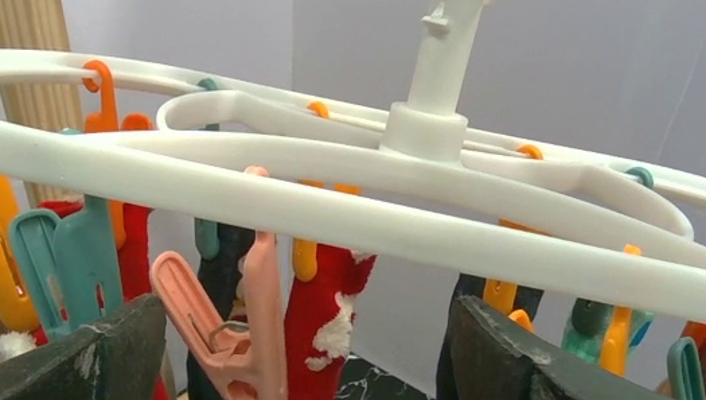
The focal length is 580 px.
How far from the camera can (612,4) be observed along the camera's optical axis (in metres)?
0.509

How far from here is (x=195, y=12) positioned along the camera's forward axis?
23.15 inches

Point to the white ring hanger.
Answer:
(301,198)

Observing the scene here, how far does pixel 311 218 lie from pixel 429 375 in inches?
26.24

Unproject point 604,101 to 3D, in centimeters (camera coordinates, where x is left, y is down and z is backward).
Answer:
(-22.5, -8.7, -53.4)

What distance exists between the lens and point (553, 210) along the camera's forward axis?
0.515ft

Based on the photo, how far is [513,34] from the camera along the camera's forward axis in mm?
567

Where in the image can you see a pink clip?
(236, 341)

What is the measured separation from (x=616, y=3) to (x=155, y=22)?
41.1 centimetres

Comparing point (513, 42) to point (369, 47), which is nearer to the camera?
point (513, 42)

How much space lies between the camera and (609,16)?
0.514 meters

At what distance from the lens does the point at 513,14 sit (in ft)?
1.842

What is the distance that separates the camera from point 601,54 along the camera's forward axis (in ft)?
1.721

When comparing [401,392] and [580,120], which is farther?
[401,392]

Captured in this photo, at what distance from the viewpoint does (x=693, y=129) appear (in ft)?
1.636

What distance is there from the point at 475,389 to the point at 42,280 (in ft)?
0.382

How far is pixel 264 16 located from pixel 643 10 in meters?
0.380

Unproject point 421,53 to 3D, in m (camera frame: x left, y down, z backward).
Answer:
(-0.020, -0.043, -0.176)

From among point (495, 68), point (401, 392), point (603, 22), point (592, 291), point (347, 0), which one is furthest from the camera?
point (401, 392)
